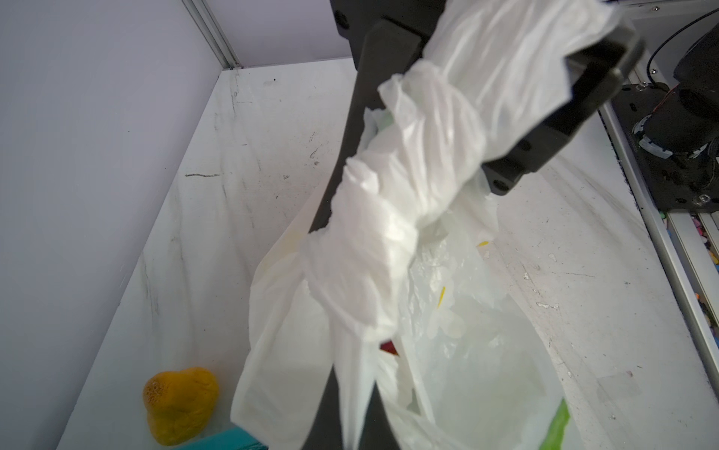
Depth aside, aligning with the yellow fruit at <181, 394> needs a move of 6.7 in left and 6.7 in down.
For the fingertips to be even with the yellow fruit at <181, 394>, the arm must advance 3.7 in.
